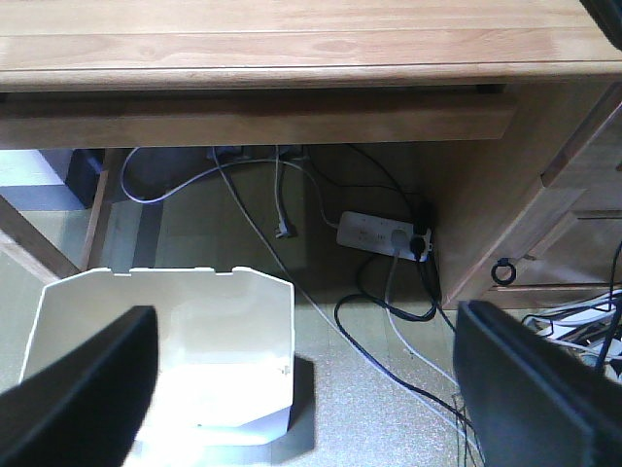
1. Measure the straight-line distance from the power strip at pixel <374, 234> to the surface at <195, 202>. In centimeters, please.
46.4 centimeters
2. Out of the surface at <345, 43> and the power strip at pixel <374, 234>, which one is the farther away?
the power strip at pixel <374, 234>
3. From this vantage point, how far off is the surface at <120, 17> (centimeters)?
44.9 centimeters
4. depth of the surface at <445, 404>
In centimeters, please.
100.5 centimeters
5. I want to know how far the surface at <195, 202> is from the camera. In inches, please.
48.7 inches
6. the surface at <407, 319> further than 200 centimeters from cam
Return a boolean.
false
